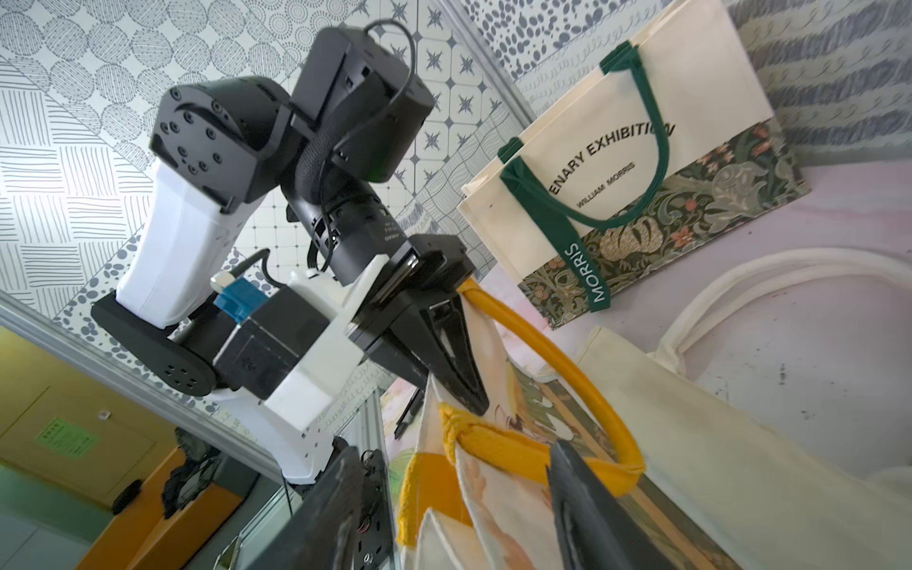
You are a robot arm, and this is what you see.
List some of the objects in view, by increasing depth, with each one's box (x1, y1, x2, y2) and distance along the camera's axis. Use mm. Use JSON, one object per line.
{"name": "white tote bag", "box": [579, 248, 912, 570], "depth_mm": 234}
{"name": "cream bag with green handle", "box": [459, 0, 773, 283], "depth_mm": 347}
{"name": "white tote bag", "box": [459, 0, 808, 328], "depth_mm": 384}

